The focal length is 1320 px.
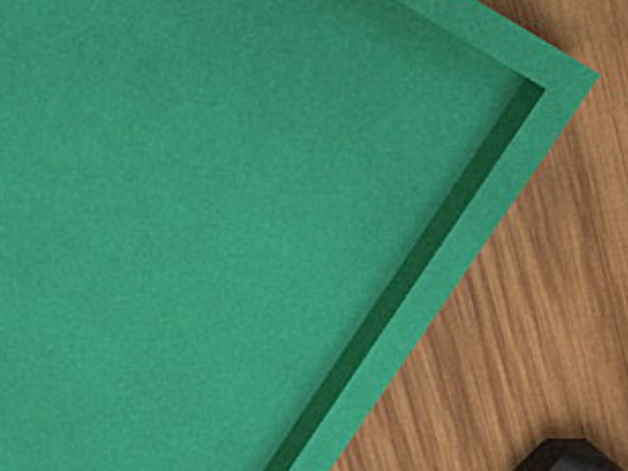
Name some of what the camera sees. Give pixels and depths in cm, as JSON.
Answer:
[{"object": "tray", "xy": [96, 179], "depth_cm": 22.0}]

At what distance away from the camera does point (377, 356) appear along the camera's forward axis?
227mm

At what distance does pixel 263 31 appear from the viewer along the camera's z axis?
8.51 inches

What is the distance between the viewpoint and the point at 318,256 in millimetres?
230

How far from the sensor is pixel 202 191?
0.732 feet

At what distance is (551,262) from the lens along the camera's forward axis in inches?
9.46

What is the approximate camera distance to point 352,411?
229 mm
